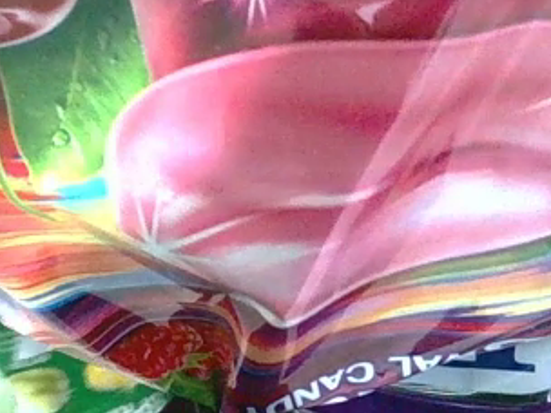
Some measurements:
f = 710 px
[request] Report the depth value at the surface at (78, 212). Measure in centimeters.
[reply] 8.0 cm
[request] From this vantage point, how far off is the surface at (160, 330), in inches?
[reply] 3.8 in
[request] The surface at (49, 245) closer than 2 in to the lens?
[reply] no
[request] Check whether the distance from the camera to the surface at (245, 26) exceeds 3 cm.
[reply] yes
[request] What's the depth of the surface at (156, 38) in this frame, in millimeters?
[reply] 67 mm
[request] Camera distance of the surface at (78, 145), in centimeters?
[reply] 7.4 cm
